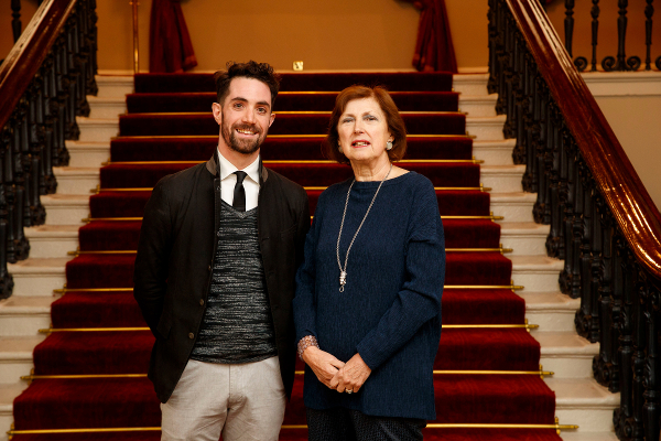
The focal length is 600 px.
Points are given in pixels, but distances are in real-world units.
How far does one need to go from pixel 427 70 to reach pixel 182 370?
16.9 feet

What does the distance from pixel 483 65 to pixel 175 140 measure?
3.87 metres

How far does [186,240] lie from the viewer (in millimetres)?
1701

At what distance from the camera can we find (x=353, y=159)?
1726 mm

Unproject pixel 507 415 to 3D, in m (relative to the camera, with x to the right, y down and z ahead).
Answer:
(0.77, 0.85, 2.64)

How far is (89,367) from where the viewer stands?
2822 millimetres

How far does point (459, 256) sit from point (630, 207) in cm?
111

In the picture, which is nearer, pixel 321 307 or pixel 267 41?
pixel 321 307

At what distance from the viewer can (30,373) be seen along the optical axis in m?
2.79

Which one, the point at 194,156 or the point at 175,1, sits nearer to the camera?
the point at 194,156

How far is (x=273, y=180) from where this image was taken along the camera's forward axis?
5.93ft

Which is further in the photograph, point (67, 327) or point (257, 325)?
point (67, 327)

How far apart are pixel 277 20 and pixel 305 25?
0.32m

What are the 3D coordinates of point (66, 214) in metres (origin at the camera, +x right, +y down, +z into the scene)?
(-1.55, -0.04, 3.55)

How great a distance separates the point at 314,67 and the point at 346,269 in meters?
5.32

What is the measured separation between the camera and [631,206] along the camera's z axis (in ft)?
7.73

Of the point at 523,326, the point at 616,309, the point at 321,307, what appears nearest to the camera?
the point at 321,307

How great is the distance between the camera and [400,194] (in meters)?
1.66

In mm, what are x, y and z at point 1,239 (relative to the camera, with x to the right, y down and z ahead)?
(-1644, 96, 3018)

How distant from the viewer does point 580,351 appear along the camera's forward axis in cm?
278

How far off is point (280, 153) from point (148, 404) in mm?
1956

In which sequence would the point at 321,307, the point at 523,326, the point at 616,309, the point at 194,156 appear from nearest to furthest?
the point at 321,307
the point at 616,309
the point at 523,326
the point at 194,156

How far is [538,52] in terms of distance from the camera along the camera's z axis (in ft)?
10.9
